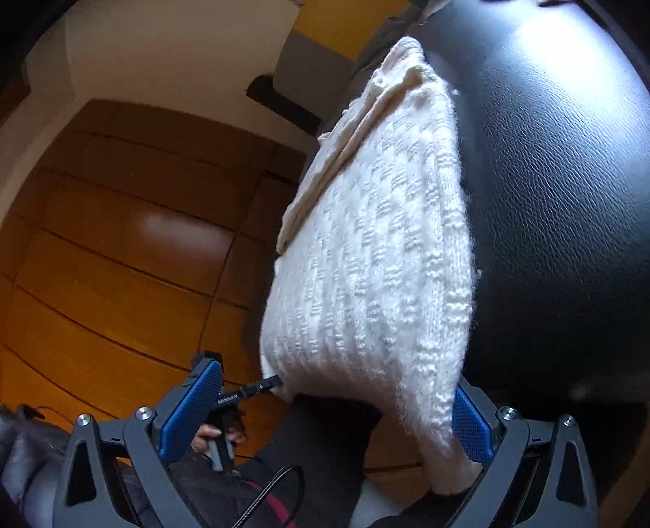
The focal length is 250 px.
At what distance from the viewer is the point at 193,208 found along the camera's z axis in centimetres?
116.7

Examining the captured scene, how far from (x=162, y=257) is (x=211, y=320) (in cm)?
40.8

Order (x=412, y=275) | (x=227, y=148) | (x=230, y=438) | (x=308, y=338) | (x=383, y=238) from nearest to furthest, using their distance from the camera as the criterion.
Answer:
(x=412, y=275) < (x=383, y=238) < (x=308, y=338) < (x=230, y=438) < (x=227, y=148)

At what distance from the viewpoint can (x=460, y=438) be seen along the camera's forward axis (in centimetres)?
7.2

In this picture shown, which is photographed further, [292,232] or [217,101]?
[217,101]

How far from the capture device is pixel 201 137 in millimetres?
1252

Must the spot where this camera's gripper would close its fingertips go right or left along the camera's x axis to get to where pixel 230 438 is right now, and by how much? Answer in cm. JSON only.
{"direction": "left", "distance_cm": 16.7}

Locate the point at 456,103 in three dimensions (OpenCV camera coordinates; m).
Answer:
(0.084, -0.115, 0.111)

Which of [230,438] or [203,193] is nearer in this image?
[230,438]

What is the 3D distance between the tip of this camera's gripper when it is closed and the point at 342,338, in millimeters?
43

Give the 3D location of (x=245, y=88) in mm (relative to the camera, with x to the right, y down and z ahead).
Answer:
(-448, -1132, 1064)

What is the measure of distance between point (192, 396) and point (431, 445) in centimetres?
10.4

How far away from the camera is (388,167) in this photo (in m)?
0.165

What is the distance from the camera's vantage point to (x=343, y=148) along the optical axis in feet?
0.886

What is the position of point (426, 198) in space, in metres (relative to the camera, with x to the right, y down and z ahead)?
(0.053, -0.044, 0.116)

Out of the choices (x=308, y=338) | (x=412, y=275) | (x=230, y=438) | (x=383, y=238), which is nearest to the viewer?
(x=412, y=275)

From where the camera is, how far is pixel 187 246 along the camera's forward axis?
3.677 ft

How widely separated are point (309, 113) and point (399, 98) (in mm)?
1108

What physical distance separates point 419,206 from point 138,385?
128.9 cm

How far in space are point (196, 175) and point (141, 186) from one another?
1.135 feet

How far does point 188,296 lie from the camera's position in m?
1.070

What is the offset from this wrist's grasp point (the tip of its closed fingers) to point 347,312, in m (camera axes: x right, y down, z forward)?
(0.015, -0.018, 0.038)

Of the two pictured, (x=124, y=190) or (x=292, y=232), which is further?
(x=124, y=190)

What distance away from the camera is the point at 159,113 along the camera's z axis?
1166 millimetres

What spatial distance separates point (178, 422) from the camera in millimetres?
65

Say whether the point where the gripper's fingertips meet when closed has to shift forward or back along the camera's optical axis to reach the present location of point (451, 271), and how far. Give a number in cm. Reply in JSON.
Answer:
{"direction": "back", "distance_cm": 3.6}

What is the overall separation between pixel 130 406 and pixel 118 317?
433mm
